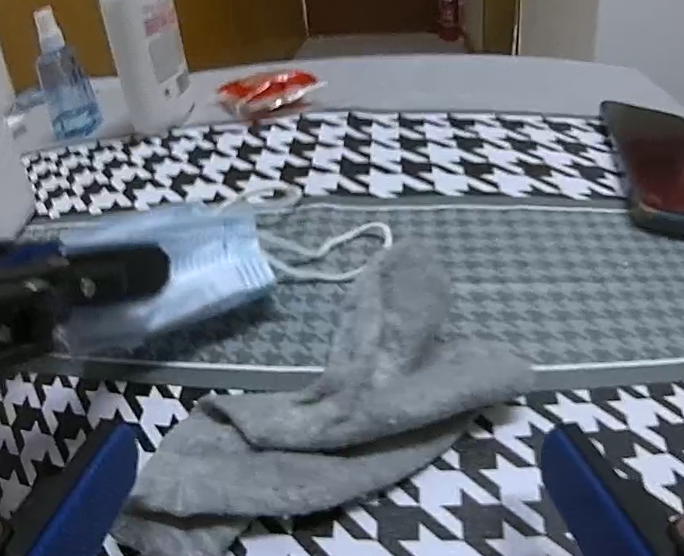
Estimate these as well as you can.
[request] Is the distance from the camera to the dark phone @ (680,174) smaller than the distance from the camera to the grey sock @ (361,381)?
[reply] No
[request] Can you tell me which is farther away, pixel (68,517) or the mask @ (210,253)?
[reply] The mask @ (210,253)
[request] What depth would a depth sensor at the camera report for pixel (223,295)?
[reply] 17.8 centimetres
